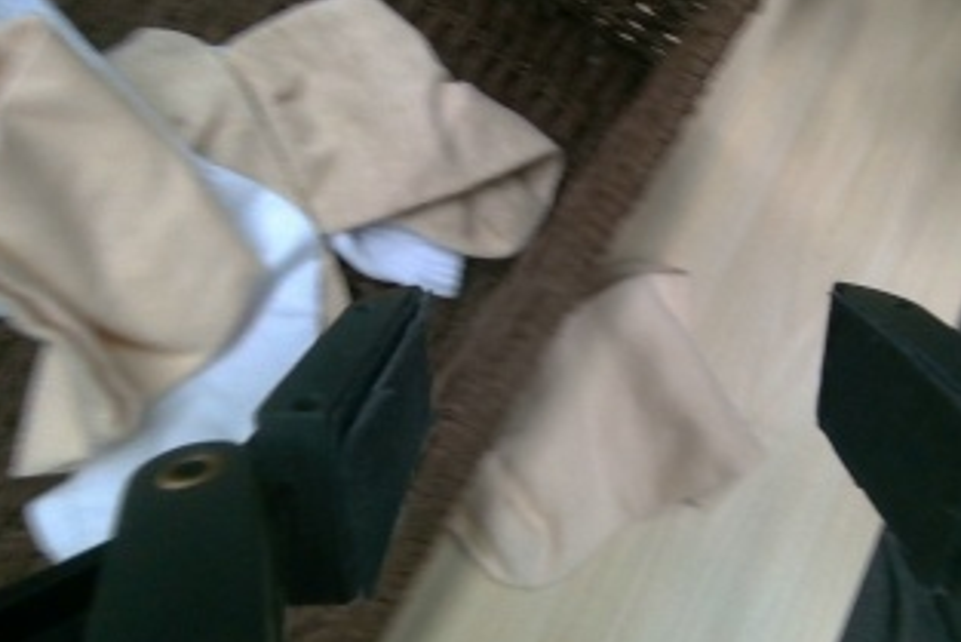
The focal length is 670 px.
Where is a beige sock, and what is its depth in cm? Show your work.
Position in the image: (90, 231)
Opposite edges: (15, 23), (154, 394)
Apparent size = √((154 − 15)² + (394 − 23)²) = 396 px
Real size ≈ 10.6 cm
Depth = focal length × real size / apparent size = 670 × 10.6 / 396 = 17.9 cm
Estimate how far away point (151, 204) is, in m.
0.195
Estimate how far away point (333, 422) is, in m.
0.068
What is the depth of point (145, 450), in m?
0.201
